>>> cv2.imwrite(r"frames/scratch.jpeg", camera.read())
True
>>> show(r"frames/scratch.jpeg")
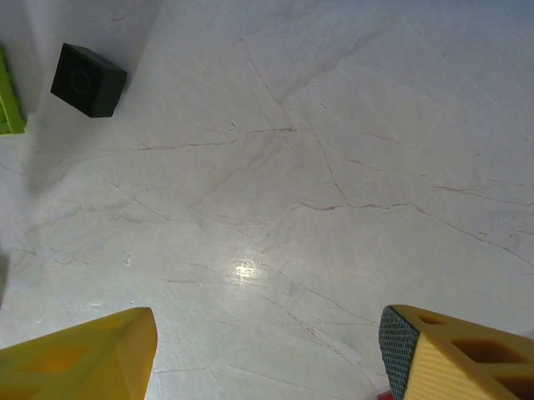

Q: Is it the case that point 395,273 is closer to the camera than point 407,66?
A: Nope.
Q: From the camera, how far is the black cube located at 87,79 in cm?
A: 19.2 cm.
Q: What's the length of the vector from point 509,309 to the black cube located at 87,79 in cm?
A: 28.5 cm.
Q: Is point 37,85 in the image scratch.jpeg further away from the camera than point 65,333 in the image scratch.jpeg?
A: Yep.
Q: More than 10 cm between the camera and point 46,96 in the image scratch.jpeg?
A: Yep.
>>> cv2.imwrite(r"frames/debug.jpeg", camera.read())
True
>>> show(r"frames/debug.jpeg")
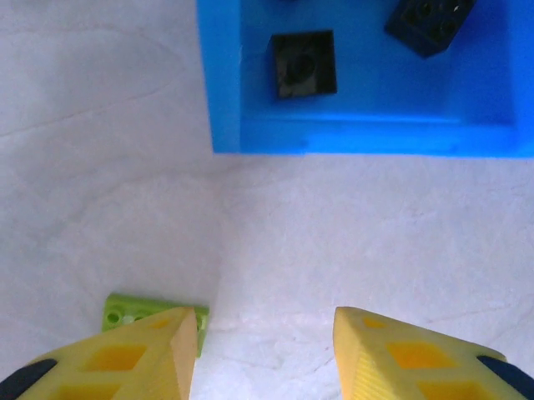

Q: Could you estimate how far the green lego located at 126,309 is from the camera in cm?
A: 19.8 cm.
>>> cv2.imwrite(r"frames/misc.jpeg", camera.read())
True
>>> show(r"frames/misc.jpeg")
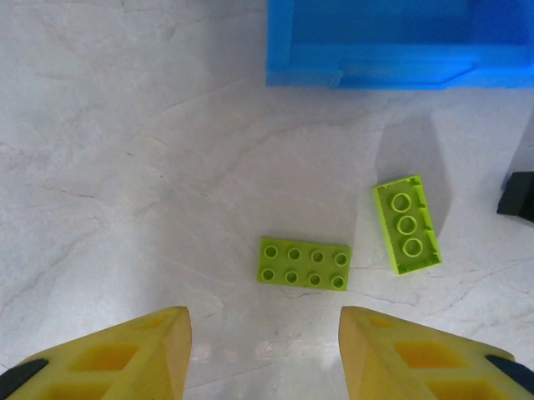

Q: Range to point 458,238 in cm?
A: 23.5 cm.
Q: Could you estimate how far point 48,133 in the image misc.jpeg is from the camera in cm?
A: 22.9 cm.
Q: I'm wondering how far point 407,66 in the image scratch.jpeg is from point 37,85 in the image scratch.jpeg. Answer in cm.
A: 24.0 cm.
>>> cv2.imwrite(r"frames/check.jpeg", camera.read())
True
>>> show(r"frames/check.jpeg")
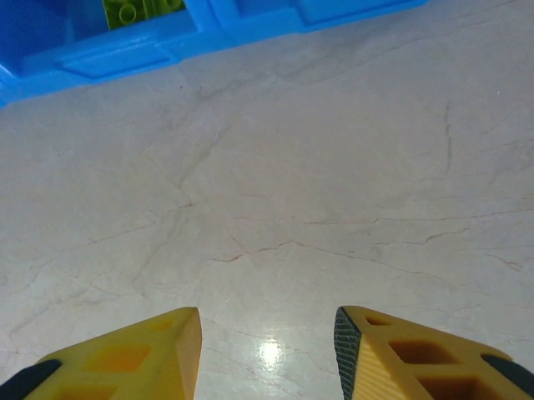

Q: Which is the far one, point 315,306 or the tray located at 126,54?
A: Point 315,306.
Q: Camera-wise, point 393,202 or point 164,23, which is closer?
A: Point 164,23.
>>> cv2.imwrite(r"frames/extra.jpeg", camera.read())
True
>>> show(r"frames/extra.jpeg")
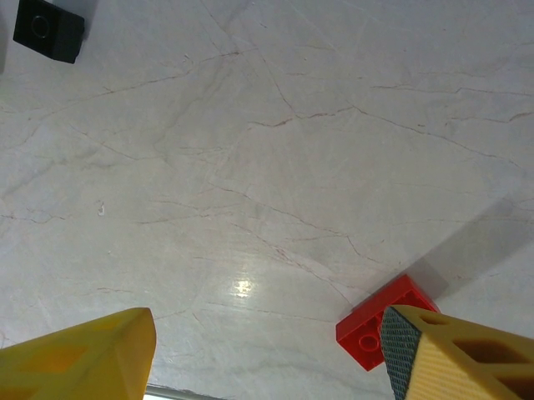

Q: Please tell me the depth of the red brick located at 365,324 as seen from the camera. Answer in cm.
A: 21.7 cm.
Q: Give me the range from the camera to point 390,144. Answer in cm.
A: 20.8 cm.
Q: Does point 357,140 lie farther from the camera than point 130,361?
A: Yep.
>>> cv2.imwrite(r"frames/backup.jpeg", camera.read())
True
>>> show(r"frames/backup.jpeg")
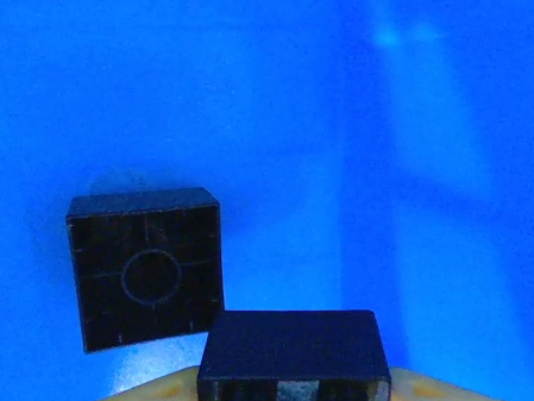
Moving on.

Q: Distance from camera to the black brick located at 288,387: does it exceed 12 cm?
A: Nope.
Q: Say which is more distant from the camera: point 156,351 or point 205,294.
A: Point 156,351.
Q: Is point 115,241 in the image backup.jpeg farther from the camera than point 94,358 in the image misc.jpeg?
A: Yep.
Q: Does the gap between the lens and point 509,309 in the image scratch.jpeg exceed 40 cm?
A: Nope.
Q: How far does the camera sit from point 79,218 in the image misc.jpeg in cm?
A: 23.3 cm.
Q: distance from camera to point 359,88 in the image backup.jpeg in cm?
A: 13.4 cm.
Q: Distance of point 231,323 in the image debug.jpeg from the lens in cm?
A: 21.8 cm.
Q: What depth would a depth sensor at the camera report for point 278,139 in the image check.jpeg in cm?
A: 23.5 cm.
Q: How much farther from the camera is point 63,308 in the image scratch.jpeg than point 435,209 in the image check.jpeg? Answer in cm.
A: 6.6 cm.
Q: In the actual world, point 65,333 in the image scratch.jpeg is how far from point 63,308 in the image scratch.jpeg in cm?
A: 25.3 cm.
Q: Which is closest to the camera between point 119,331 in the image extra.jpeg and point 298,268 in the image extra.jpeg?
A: Point 119,331 in the image extra.jpeg.
